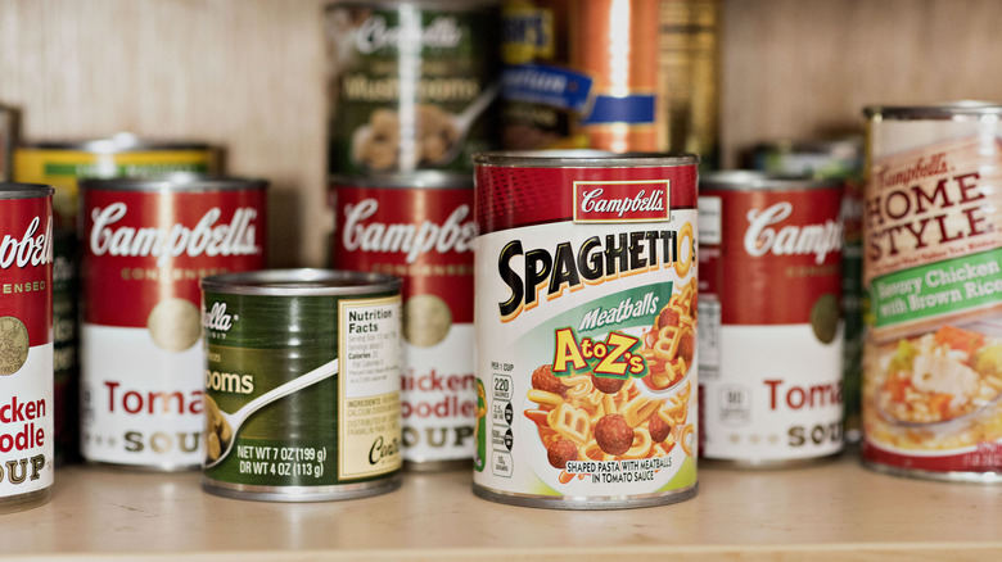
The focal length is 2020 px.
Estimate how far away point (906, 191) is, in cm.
70.4
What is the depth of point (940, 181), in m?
0.69
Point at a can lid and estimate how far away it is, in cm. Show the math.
Location: (581, 158)
Endpoints: (473, 158), (696, 158)
Span in pixels = 696 - 473 = 223 px
Physical span ≈ 7.2 cm
Depth = focal length · physical span / span in pixels = 2020 · 7.2 / 223 = 65.2 cm
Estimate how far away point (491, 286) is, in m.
0.67
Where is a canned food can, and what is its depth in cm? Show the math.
Location: (586, 329)
Endpoints: (583, 152), (586, 508)
Span in pixels = √((586 - 583)² + (508 - 152)²) = 356 px
Physical span ≈ 11.6 cm
Depth = focal length · physical span / span in pixels = 2020 · 11.6 / 356 = 65.8 cm
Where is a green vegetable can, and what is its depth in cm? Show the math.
Location: (302, 385)
Endpoints: (299, 501), (305, 270)
Span in pixels = √((305 - 299)² + (501 - 270)²) = 231 px
Physical span ≈ 7.7 cm
Depth = focal length · physical span / span in pixels = 2020 · 7.7 / 231 = 67.3 cm
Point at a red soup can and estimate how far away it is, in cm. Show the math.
Location: (430, 295)
Endpoints: (397, 177), (454, 465)
Span in pixels = √((454 - 397)² + (465 - 177)²) = 294 px
Physical span ≈ 10.4 cm
Depth = focal length · physical span / span in pixels = 2020 · 10.4 / 294 = 71.5 cm
